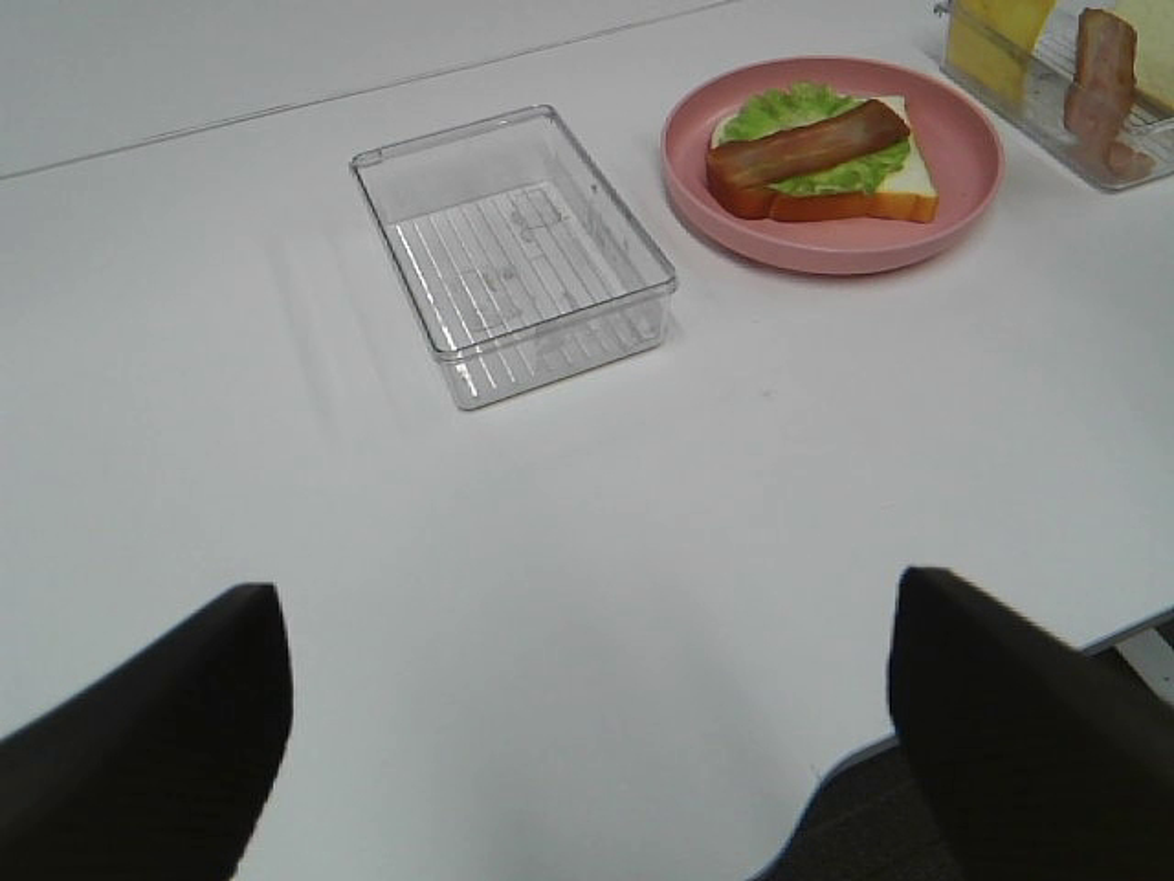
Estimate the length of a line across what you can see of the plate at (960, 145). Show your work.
True span: about 20.3 cm
Edges: (664, 166), (1002, 166)
Span in the image = 1002 - 664 = 338 px
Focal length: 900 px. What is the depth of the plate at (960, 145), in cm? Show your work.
Distance = focal length * true span / span in the image = 900 * 20.3 / 338 = 54.1 cm
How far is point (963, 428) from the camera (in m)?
0.456
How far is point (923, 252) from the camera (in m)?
0.521
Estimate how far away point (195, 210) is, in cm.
60.1
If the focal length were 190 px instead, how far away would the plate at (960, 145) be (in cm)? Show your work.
Distance = focal length * true span / span in the image = 190 * 20.3 / 338 = 11.4 cm
